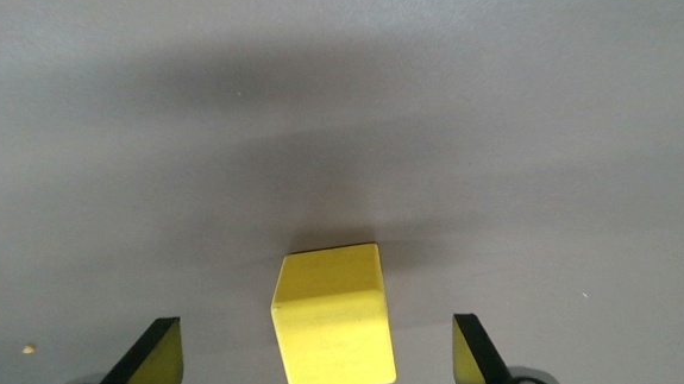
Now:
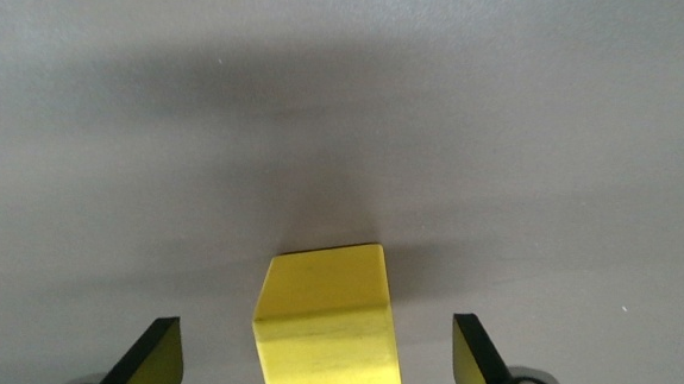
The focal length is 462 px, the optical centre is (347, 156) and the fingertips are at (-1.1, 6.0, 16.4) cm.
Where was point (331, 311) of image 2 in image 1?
[335, 299]
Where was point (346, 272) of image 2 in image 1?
[348, 268]
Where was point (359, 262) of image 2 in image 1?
[358, 259]
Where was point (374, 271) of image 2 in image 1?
[371, 267]
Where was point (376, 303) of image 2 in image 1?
[373, 293]
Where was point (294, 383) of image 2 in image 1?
[306, 358]
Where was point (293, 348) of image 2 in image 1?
[304, 330]
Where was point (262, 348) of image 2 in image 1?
[279, 330]
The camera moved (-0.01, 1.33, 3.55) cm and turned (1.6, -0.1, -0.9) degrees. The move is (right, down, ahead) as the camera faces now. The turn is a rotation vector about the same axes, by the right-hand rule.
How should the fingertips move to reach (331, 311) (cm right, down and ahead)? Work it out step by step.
Same point in image 1: (335, 299)
Lens distortion: small
With the camera's turn undone = (335, 299) rotated by (-1.6, 0.1, 0.9) degrees = (333, 313)
Shift in x = 333 − 331 = 2 px, too small to triangulate
Estimated depth ≈ 16.3 cm
Right of the camera = (x − centre x) × depth ÷ focal length = (331 − 347) × 16.3 ÷ 462 = -0.6 cm
Down from the camera = (y − centre y) × depth ÷ focal length = (311 − 156) × 16.3 ÷ 462 = 5.5 cm
Offset = (right, down, depth) − fingertips = (-0.6, 5.5, 16.3) − (-1.1, 6.0, 16.4) = (0.5, -0.5, -0.1) cm
Between the fingers? yes
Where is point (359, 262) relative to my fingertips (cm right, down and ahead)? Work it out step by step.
Same point in image 1: (358, 259)
Lens distortion: small
With the camera's turn undone = (358, 259) rotated by (-1.6, 0.1, 0.9) degrees = (357, 273)
Shift in y = 273 − 262 = 11 px
Pixels from centre = 273 − 156 = 117 px
Depth = (focal length × move down − pixels from centre × move ahead) ÷ shift = (462 × 1.33 − 117 × 3.55) ÷ 11 = (614.46 − 415.35) ÷ 11 = 199.11 ÷ 11 = 18.1 cm
Right of the camera = (x − centre x) × depth ÷ focal length = (359 − 347) × 18.1 ÷ 462 = 0.5 cm
Down from the camera = (y − centre y) × depth ÷ focal length = (262 − 156) × 18.1 ÷ 462 = 4.2 cm
Offset = (right, down, depth) − fingertips = (0.5, 4.2, 18.1) − (-1.1, 6.0, 16.4) = (1.6, -1.8, 1.7) cm
Between the fingers? no
